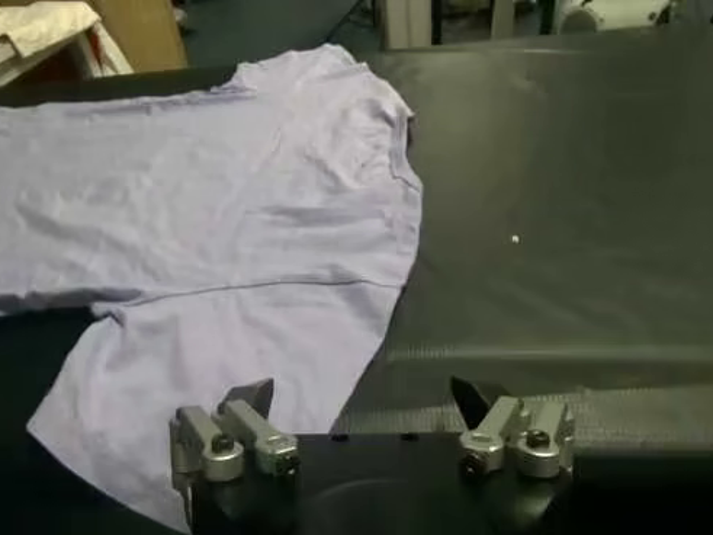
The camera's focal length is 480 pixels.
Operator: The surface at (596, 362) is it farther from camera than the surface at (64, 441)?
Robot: yes
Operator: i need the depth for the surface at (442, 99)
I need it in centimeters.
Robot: 61.4 centimeters
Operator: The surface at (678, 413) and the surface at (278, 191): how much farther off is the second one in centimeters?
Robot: 17.5 centimeters
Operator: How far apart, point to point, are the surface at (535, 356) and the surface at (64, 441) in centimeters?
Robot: 27.3 centimeters
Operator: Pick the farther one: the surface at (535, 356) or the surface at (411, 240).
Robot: the surface at (411, 240)
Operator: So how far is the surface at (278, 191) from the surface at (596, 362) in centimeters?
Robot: 28.9 centimeters
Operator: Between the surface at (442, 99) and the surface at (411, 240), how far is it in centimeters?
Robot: 31.1 centimeters
